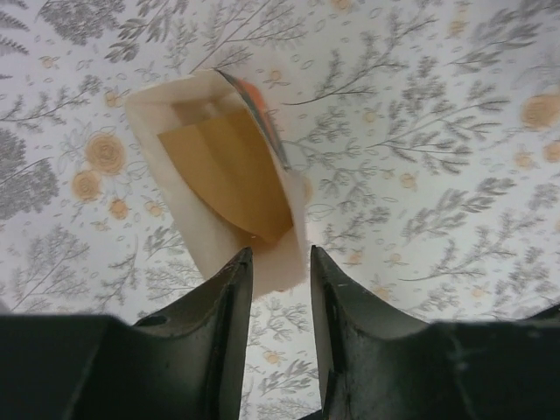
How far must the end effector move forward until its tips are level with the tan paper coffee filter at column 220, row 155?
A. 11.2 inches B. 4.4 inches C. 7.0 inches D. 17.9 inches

B

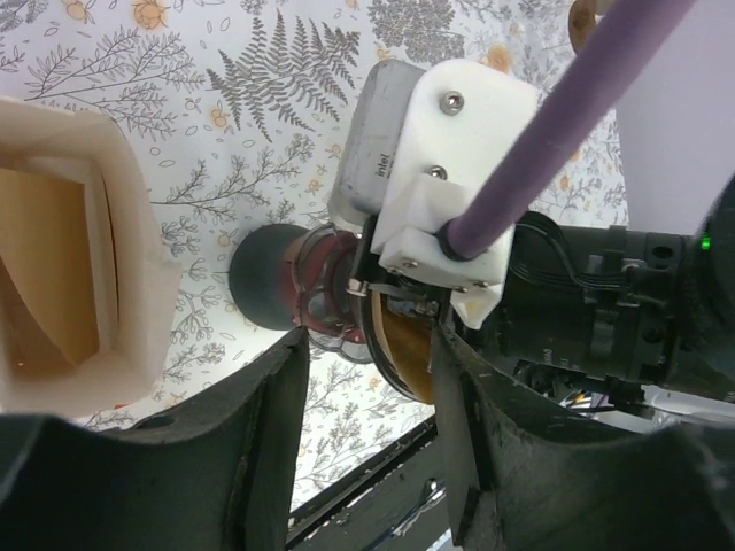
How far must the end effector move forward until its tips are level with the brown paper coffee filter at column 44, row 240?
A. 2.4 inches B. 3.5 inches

B

